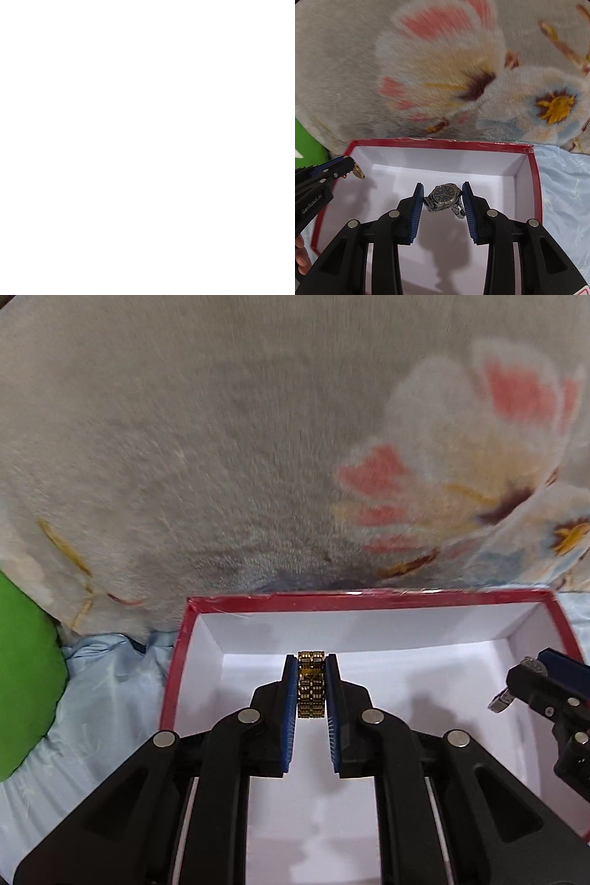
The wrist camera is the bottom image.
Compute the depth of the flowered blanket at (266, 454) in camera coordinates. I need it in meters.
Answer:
~0.143 m.
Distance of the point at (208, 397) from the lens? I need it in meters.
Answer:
~0.111 m.
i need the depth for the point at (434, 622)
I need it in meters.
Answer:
~0.213 m.
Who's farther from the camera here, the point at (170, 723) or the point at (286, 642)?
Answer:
The point at (286, 642).
